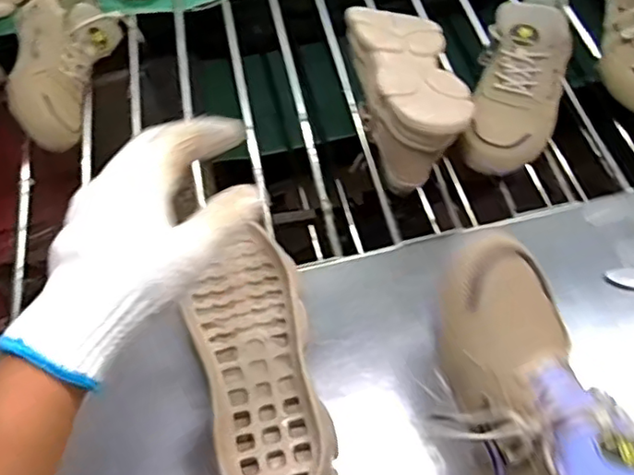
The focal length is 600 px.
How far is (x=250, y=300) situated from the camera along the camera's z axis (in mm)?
598

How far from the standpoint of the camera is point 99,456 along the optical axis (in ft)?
3.40

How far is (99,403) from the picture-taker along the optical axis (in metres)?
1.05

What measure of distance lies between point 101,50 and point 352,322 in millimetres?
516

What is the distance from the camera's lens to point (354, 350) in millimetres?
582

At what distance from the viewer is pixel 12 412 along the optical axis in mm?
305

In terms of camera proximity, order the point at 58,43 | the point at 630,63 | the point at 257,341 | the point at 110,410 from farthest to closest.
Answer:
the point at 110,410, the point at 58,43, the point at 630,63, the point at 257,341

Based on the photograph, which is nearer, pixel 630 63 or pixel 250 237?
pixel 250 237

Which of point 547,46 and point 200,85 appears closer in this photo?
point 547,46

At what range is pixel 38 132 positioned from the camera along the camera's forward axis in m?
0.74

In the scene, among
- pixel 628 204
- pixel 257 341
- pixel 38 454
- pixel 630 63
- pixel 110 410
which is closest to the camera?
pixel 38 454

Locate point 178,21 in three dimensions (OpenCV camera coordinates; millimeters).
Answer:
(-208, -326, 896)

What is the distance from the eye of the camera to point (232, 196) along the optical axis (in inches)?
14.79

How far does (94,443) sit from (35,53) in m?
0.64

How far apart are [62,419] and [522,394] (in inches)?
10.76

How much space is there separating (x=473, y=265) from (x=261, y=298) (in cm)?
25.7

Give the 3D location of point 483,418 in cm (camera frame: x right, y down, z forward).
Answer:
(11.1, 12.0, 39.5)

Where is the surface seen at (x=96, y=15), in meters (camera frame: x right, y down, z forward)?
(-0.295, -0.299, 0.802)

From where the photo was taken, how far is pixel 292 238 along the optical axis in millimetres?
1301

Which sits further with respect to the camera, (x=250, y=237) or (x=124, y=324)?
(x=250, y=237)

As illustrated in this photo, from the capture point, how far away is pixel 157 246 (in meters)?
0.35

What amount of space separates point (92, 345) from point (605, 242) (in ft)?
1.66

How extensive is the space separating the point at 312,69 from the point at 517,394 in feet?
3.10
